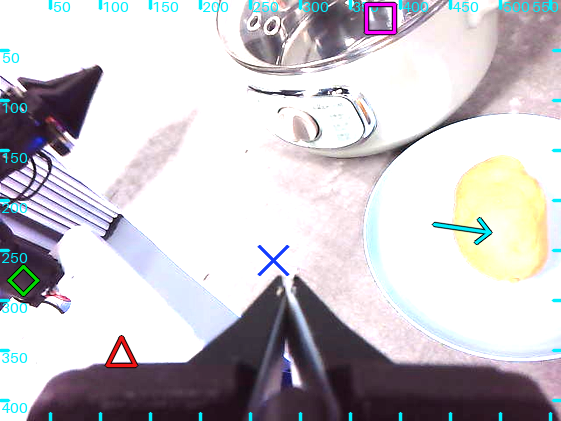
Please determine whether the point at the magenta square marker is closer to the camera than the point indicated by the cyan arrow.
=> No.
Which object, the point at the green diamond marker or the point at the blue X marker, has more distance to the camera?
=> point at the green diamond marker
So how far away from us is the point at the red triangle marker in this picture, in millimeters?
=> 419
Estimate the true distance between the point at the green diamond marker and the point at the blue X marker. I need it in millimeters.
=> 306
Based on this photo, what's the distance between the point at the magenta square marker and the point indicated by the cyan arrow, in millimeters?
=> 277
